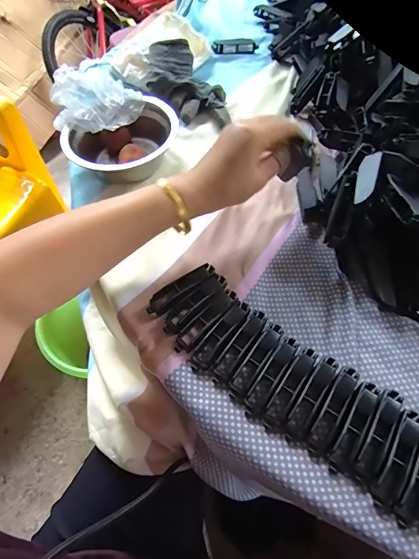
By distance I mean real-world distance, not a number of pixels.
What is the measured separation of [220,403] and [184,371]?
0.041 meters

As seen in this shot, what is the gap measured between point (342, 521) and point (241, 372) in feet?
0.421

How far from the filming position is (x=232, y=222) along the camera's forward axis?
39.5 cm

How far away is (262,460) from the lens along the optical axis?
0.278 meters

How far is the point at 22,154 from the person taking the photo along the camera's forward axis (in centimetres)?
104.1

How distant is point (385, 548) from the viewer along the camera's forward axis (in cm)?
24.9

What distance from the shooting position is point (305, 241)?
38.8cm

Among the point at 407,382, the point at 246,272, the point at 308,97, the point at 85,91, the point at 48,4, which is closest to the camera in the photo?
the point at 407,382

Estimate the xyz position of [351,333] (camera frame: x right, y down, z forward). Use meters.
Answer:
(0.131, 0.050, 0.325)

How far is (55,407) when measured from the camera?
3.527ft

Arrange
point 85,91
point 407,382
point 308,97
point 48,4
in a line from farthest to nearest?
point 48,4, point 308,97, point 85,91, point 407,382

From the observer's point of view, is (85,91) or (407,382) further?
(85,91)

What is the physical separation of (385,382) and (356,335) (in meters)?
0.046

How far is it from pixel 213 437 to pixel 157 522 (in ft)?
0.776

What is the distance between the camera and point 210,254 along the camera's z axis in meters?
0.374

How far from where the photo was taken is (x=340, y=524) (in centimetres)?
25.8

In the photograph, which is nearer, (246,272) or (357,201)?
(357,201)

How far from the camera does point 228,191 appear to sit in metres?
0.326

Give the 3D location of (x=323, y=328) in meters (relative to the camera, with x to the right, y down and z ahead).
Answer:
(0.107, 0.046, 0.332)

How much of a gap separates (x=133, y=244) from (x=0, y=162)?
0.999m

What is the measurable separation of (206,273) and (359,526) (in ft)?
0.768

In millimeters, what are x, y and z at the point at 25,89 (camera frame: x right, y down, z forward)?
(-864, -894, 1658)

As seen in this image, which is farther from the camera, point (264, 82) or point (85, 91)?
point (264, 82)
